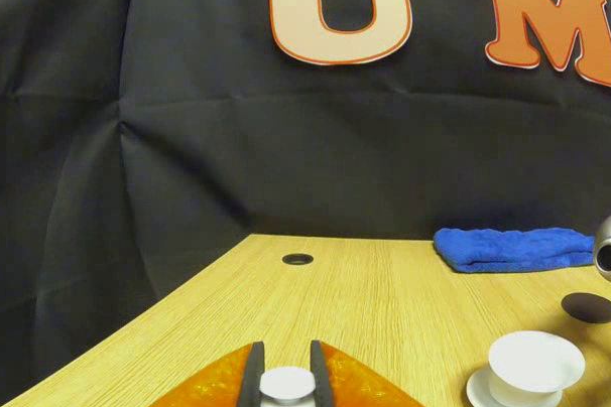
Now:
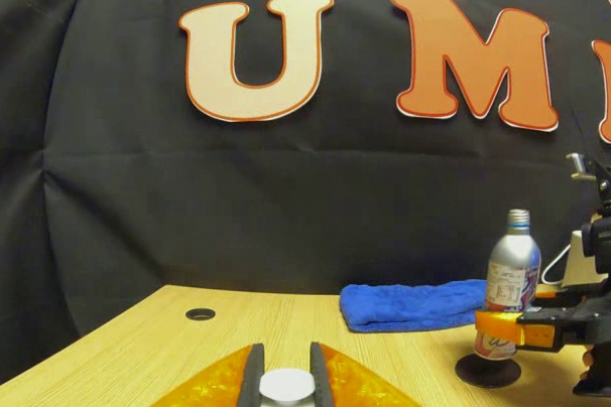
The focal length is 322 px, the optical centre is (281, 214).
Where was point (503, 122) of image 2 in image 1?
[580, 76]
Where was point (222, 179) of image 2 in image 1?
[318, 122]
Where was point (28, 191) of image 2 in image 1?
[105, 143]
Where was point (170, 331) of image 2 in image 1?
[272, 276]
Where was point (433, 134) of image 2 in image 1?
[519, 82]
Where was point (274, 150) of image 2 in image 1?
[368, 93]
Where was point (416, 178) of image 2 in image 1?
[506, 125]
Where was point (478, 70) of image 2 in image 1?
[554, 27]
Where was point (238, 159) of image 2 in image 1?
[334, 102]
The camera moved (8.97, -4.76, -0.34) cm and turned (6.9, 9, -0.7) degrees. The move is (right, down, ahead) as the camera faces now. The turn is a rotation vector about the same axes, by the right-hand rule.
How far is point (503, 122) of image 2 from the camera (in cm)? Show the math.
Same point in image 1: (580, 76)
Lens distortion: too large to triangulate
Estimated depth ≈ 47.4 cm
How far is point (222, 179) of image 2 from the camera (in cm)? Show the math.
Same point in image 1: (318, 122)
Lens distortion: too large to triangulate
Estimated depth ≈ 59.9 cm
